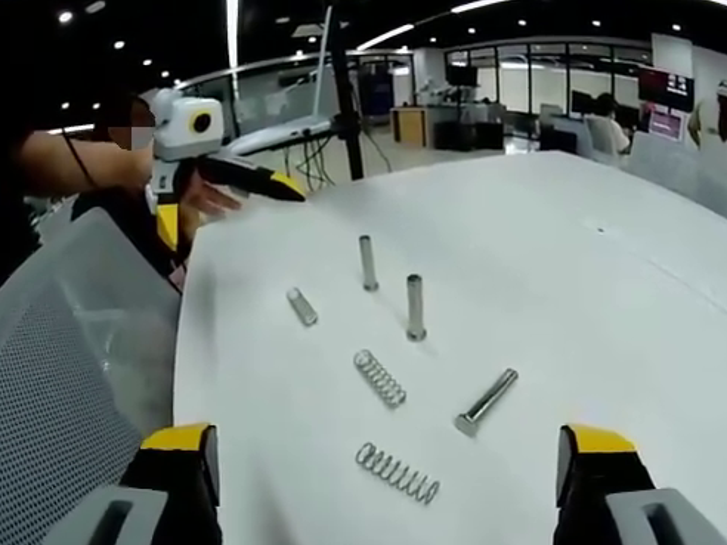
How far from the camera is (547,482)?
12.9 cm

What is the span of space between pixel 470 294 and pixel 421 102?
18.290ft

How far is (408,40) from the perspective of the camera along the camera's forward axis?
5046 millimetres

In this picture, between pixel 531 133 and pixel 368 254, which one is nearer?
pixel 368 254

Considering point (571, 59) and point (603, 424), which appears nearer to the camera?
point (603, 424)

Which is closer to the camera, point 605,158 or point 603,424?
point 603,424

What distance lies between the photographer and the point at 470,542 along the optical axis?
0.363 ft

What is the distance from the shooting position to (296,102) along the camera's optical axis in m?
4.960

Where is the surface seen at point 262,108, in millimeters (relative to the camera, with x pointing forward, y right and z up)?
(4914, -1842, 2986)

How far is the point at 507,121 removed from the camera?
4760 mm

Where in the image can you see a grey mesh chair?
(42,374)

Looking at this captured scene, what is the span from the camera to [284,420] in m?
0.201

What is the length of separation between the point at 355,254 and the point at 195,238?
37.8cm

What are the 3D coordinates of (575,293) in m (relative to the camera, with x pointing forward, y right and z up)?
(0.275, 0.223, -0.018)

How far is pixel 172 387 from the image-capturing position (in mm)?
262

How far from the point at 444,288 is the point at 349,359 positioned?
5.03 inches

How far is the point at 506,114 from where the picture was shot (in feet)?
15.458

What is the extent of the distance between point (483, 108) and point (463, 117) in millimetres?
451
